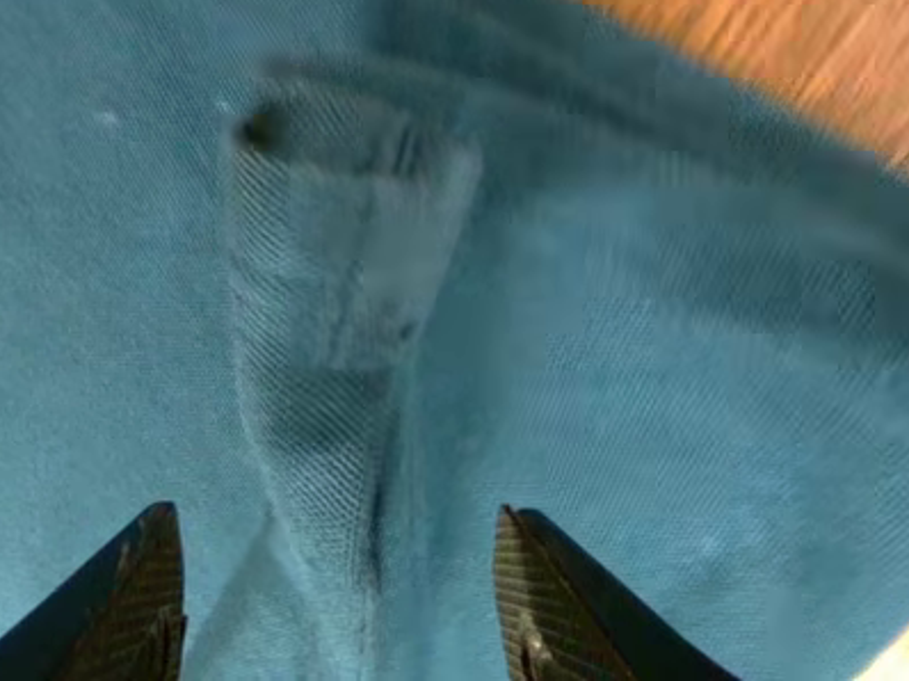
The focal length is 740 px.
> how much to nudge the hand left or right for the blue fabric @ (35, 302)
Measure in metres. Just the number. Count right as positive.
-0.077
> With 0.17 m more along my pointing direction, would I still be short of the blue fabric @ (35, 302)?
No
